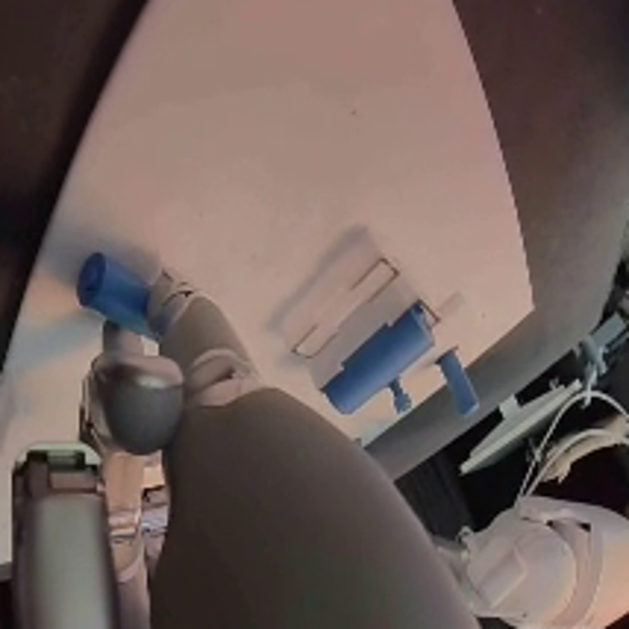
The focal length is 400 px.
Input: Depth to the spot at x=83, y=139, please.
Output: 8.6cm
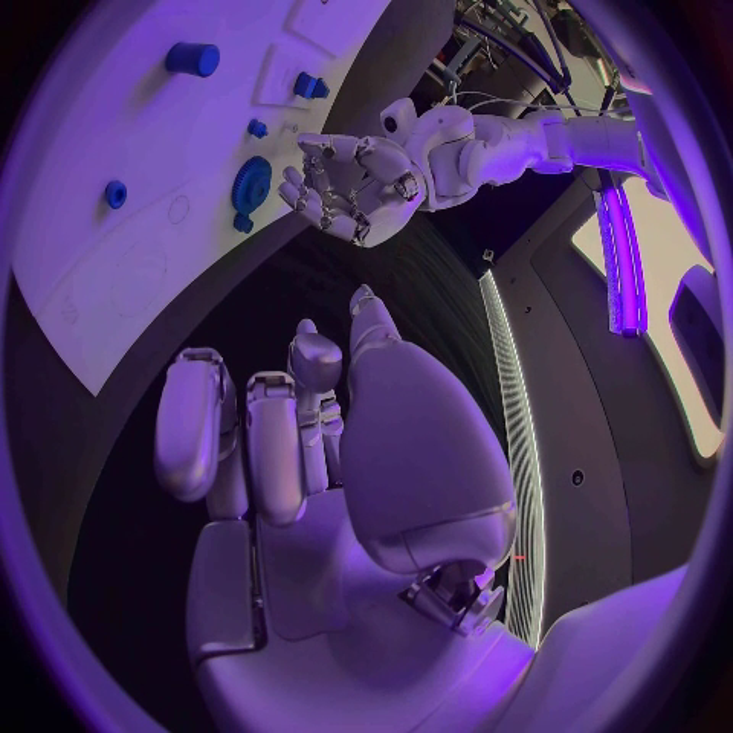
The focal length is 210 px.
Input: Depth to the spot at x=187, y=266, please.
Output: 17.2cm
